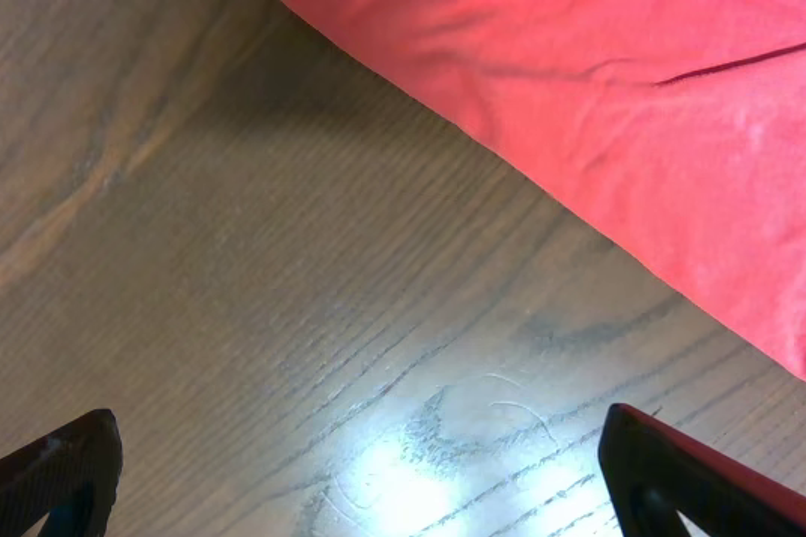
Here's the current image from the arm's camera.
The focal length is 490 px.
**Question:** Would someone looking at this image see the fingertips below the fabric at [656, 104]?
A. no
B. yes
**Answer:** B.

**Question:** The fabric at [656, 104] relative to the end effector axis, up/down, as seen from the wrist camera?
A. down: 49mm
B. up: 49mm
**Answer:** B.

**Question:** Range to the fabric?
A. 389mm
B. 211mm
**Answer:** B.

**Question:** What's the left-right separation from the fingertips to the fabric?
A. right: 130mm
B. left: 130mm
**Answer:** A.

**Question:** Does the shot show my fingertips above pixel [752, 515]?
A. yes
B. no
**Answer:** A.

